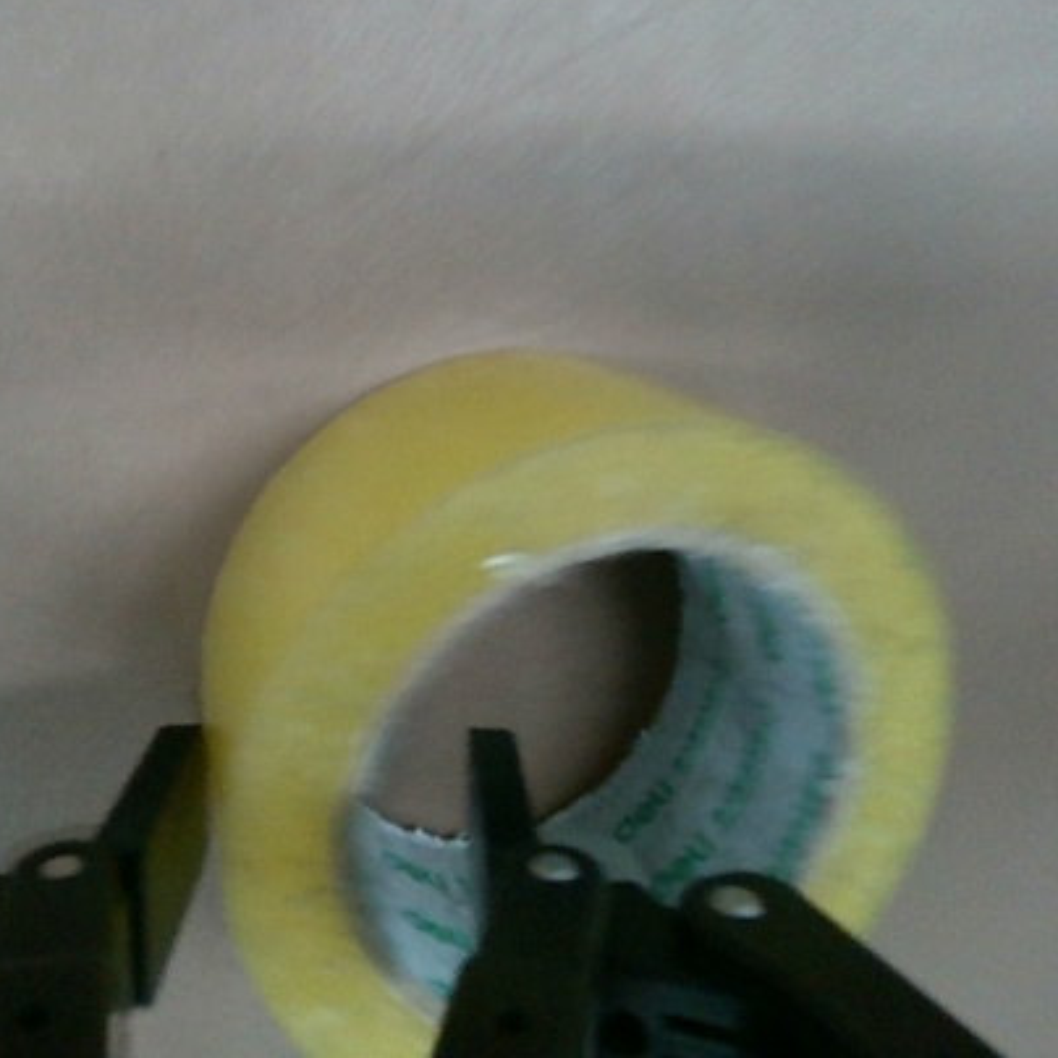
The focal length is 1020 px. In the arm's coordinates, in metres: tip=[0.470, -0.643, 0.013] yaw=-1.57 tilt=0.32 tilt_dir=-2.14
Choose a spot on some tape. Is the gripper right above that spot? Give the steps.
Tape: at (498, 470)
Where the gripper would land: (334, 824)
Error right in the image ≈ 0.015 m
Error up in the image ≈ 0.067 m
Image right, in the arm's axes = (cos(yaw), sin(yaw)) = (cos(-1.57), sin(-1.57)) = (0.001, -1.000)
Image up, in the arm's axes = (-sin(yaw), cos(yaw)) = (1.000, 0.001)
Move = error right · image right + error up · image up = 0.015 · (0.001, -1.000) + 0.067 · (1.000, 0.001) = (0.067, -0.015) m
Target = tip + move = (0.470, -0.643) + (0.067, -0.015) = (0.537, -0.658) m
Length of the move = √(0.067² + (-0.015)²) = 0.069 m
Lined up (within 0.02 m)? 0.069 ≥ 0.02, so no
